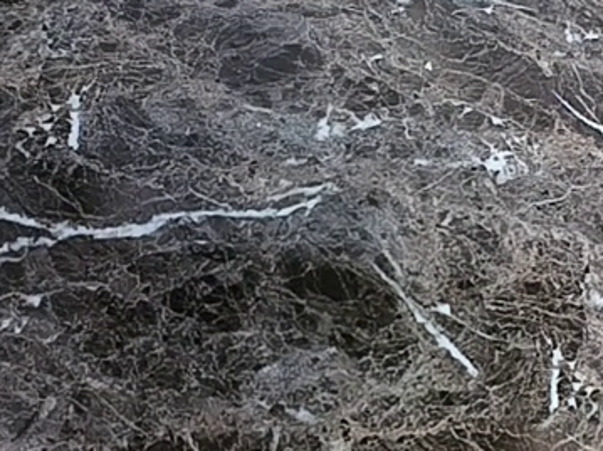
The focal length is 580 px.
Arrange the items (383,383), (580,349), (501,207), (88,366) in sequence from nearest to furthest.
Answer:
1. (88,366)
2. (383,383)
3. (580,349)
4. (501,207)

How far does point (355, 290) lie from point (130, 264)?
12.0 cm

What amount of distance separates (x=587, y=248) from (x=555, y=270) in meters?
0.04

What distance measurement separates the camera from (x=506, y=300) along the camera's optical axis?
323mm

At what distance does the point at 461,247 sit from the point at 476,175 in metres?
0.05

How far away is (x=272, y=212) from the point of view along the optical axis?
0.32m

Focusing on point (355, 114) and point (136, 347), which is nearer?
point (136, 347)

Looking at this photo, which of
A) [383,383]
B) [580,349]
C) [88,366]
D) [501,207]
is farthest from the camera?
[501,207]

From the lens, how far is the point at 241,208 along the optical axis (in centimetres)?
31.5

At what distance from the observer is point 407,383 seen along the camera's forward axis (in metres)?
0.29

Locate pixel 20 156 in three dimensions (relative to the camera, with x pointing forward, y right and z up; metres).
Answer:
(0.304, -0.161, 0.042)

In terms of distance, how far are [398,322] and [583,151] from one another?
20.3cm

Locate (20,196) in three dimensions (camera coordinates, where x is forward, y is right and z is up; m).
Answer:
(0.295, -0.156, 0.018)

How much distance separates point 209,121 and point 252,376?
0.15m

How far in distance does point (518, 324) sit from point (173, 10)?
29.7 cm

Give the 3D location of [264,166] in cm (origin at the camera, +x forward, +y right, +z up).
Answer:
(32.9, -2.1, 3.4)

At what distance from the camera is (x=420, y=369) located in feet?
0.97

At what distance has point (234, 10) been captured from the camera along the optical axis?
372 millimetres

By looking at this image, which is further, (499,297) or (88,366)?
(499,297)

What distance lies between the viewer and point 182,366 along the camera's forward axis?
276mm

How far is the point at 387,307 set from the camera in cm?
30.7

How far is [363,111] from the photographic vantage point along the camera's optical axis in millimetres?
357

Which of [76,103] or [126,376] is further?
[76,103]
